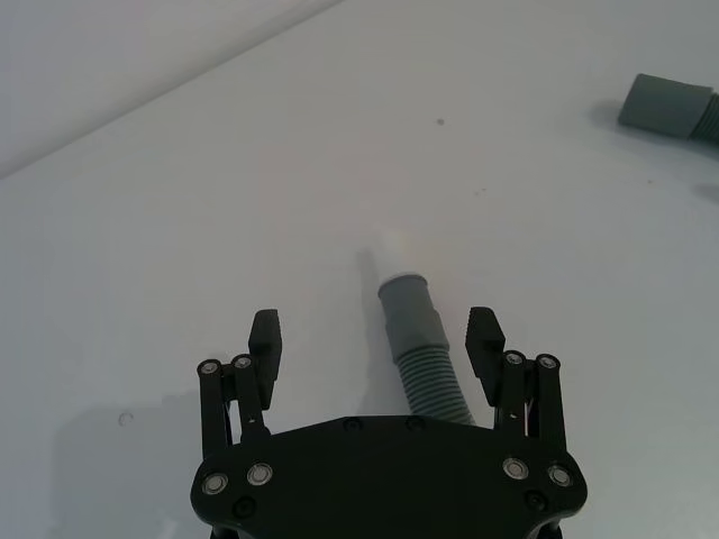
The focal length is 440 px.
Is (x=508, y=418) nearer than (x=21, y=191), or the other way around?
(x=508, y=418)

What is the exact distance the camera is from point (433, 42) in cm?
38.5

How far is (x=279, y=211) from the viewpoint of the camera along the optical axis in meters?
0.292

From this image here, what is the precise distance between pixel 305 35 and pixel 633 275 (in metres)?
0.323

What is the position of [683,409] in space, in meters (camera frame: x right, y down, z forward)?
(0.160, 0.073, 0.218)

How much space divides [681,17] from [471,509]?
0.486 metres

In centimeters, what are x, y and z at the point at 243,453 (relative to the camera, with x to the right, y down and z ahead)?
(-2.8, 4.4, 10.3)

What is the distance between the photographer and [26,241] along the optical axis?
11.03 inches

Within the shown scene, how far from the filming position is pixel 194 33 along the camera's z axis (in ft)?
1.190

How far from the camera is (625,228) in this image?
0.916 ft

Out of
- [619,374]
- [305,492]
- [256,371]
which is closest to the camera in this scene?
[305,492]

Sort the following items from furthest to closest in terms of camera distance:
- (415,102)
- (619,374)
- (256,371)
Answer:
(415,102), (619,374), (256,371)

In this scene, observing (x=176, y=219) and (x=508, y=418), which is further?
(x=176, y=219)

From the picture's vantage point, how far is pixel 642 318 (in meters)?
0.246

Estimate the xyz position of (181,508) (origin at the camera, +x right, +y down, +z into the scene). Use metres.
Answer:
(-0.083, 0.113, 0.202)

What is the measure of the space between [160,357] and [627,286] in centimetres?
26.9

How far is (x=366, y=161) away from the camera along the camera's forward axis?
1.029 ft

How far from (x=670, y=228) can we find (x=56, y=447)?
0.370 meters

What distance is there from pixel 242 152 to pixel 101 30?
13.1 cm

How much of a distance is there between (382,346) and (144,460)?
131 mm

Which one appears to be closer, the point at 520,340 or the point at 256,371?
the point at 256,371

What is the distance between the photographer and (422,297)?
0.734ft

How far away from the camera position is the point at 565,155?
0.315 meters
